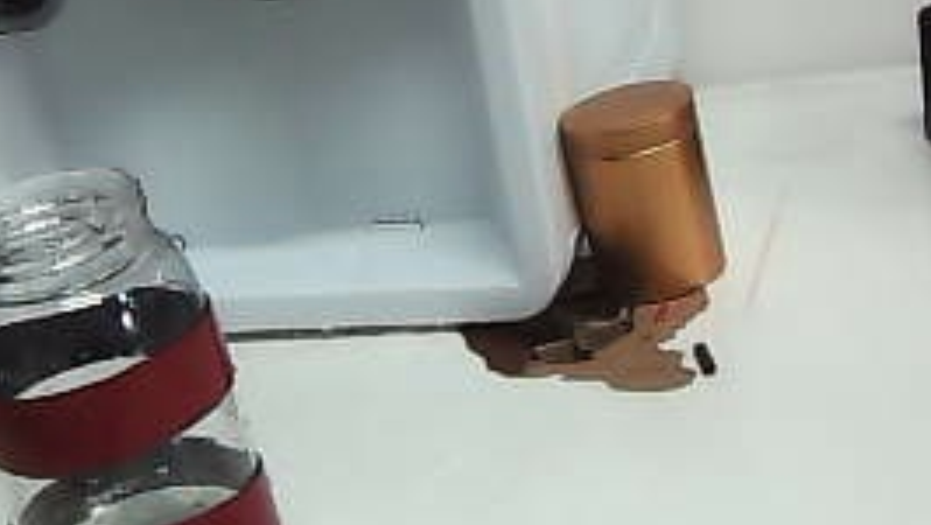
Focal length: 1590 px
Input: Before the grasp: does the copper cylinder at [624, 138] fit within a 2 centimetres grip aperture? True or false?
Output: False.
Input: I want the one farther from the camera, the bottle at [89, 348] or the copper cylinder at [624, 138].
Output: copper cylinder
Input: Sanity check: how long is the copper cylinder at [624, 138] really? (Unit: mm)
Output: 72
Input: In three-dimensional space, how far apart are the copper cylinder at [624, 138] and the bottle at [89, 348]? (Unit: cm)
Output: 23.7
